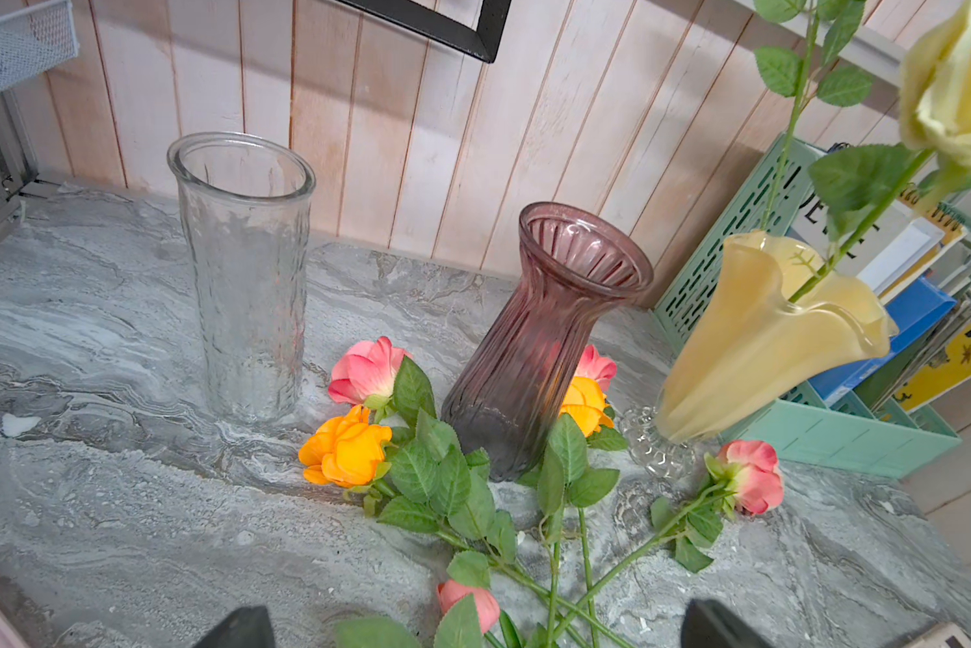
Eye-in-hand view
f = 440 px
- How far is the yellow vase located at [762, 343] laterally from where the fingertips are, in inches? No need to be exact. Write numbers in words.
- Right nine inches
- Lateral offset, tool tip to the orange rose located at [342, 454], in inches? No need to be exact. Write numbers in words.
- Left four inches
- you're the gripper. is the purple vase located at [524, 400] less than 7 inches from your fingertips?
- Nope
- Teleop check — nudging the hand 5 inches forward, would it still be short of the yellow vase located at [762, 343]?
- Yep
